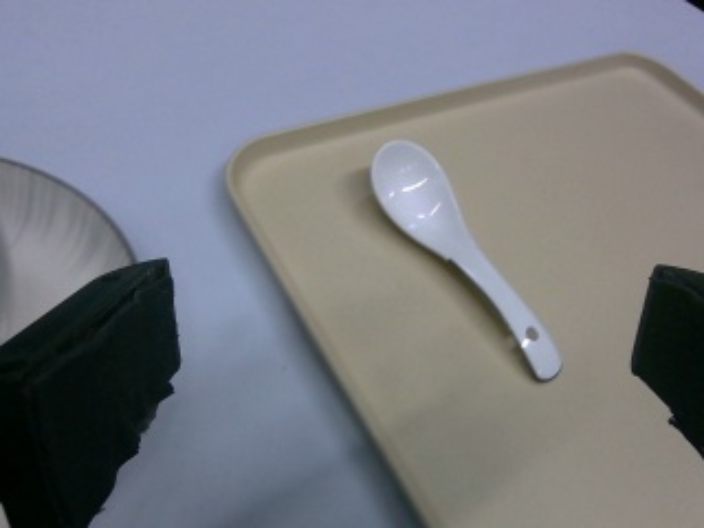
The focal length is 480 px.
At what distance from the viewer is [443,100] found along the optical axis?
305 millimetres

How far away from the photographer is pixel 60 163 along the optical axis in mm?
235

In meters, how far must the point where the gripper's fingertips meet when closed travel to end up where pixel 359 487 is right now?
0.095

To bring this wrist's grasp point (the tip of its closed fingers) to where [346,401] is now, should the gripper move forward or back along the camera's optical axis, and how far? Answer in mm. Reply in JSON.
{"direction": "forward", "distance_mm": 78}

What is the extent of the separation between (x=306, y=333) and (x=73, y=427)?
0.478 ft

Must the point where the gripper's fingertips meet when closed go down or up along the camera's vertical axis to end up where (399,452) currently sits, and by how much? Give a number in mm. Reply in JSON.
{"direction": "down", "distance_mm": 63}

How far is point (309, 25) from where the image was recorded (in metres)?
0.350

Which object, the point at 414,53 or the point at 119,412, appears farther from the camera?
the point at 414,53

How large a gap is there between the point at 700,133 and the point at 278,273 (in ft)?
1.138

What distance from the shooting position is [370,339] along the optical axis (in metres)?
0.206

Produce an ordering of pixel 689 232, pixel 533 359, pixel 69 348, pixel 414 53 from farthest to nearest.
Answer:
pixel 414 53 > pixel 689 232 > pixel 533 359 > pixel 69 348

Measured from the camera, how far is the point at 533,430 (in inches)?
7.64

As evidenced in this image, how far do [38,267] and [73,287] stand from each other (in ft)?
0.055

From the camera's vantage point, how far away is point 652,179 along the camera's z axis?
12.20 inches

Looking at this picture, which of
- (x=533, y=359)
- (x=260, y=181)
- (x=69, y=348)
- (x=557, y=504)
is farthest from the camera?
(x=260, y=181)

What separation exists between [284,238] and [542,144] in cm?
18.8

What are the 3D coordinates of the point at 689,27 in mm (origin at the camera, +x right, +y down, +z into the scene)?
(340, -238, 471)

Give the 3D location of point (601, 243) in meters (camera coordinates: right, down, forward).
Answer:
(0.141, -0.012, 0.266)

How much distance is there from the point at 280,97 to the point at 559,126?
0.189 m

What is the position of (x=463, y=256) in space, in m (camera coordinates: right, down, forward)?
(0.053, -0.004, 0.228)

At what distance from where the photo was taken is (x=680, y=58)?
1.402ft

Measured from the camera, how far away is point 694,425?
0.075 metres

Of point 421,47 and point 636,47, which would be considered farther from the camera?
point 636,47

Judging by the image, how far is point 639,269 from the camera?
0.849ft

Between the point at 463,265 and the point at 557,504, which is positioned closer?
the point at 557,504

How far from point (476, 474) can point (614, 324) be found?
111 millimetres

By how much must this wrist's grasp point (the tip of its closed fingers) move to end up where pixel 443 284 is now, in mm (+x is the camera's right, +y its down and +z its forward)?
(32, 3, 116)
